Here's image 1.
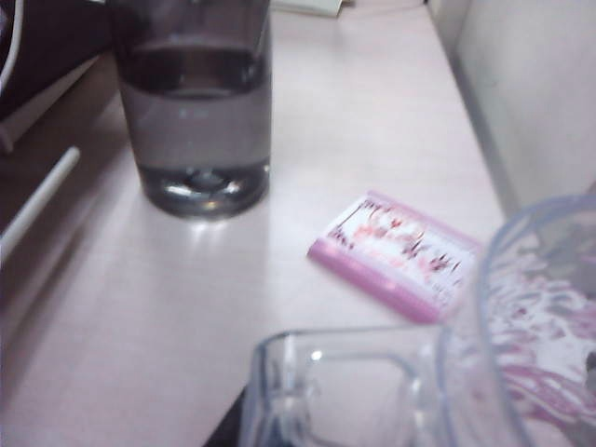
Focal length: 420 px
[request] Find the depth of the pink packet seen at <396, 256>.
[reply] 20.3 cm
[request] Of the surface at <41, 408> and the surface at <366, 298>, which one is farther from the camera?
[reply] the surface at <366, 298>
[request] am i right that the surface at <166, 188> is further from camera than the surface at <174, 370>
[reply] yes
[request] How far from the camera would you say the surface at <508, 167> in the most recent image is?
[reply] 31.4 cm
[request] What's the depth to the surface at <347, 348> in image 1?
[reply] 17.1 cm
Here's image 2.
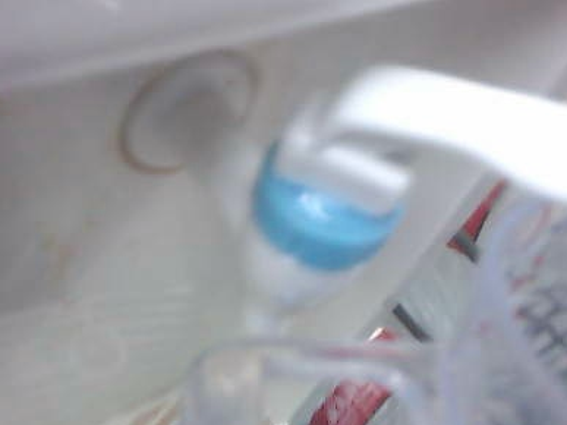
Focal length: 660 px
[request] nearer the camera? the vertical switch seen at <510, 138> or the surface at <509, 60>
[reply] the vertical switch seen at <510, 138>
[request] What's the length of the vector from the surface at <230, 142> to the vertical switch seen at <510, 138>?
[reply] 6.0 cm
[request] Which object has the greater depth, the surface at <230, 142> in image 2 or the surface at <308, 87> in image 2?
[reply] the surface at <308, 87> in image 2
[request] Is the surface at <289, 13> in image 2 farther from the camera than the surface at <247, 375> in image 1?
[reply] no
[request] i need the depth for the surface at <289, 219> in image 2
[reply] 9.8 cm
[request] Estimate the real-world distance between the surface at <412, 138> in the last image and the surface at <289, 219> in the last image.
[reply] 2.1 cm
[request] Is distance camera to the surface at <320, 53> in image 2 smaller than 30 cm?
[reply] yes
